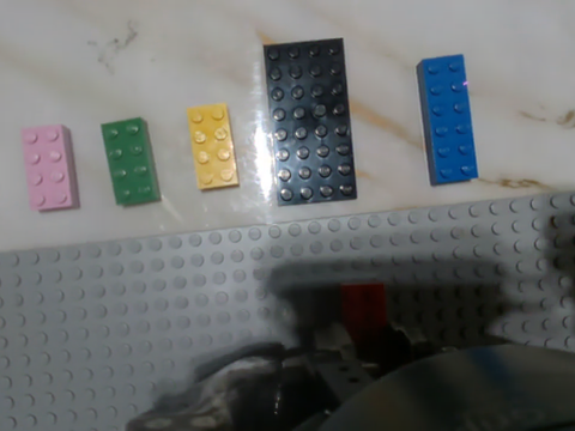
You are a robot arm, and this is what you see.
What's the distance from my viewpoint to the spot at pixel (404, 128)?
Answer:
I'd say 221 mm.
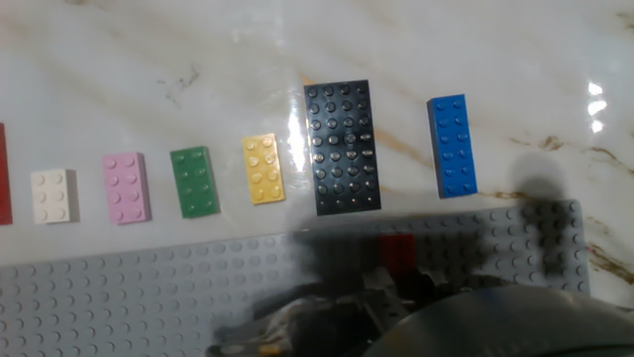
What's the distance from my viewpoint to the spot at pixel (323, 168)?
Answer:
I'd say 218 mm.
